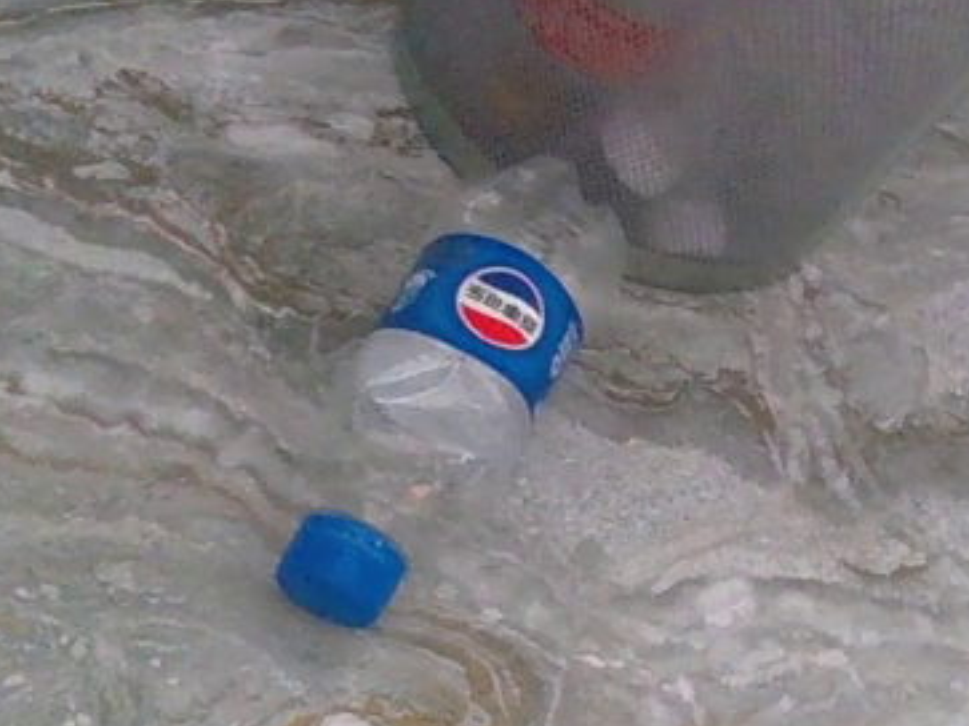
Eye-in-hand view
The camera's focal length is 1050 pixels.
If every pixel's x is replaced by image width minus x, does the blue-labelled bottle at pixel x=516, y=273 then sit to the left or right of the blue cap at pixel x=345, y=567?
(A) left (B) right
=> (A) left
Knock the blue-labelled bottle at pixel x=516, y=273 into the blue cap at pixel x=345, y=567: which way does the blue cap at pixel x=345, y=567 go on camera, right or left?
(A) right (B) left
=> (B) left
